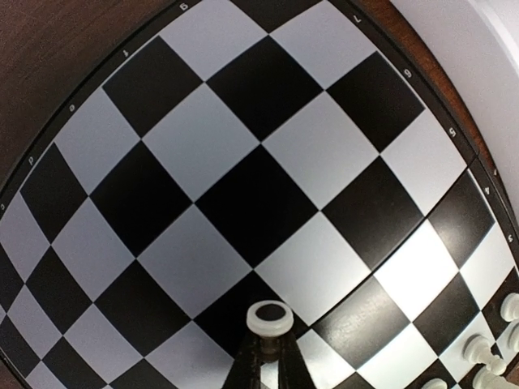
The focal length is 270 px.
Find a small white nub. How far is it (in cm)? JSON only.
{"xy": [269, 316], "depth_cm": 8.5}
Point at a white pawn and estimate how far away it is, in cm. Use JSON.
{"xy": [478, 352], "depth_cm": 9.2}
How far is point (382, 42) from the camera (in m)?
0.09
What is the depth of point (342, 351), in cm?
9.7
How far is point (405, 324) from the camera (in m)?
0.10
